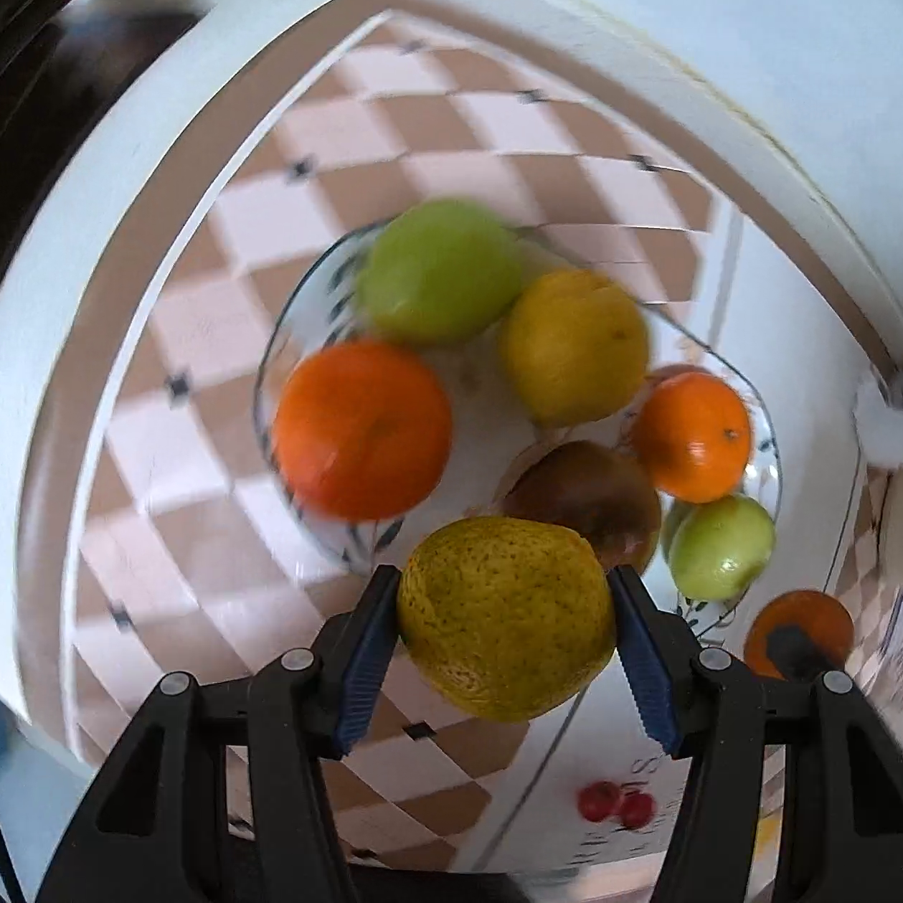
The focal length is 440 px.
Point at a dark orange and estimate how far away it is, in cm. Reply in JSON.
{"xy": [361, 428], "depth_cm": 12.8}
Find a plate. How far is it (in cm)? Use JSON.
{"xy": [497, 441], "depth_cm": 19.6}
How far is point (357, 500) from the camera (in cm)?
13.5
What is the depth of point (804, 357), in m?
0.28
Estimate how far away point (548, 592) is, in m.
0.09
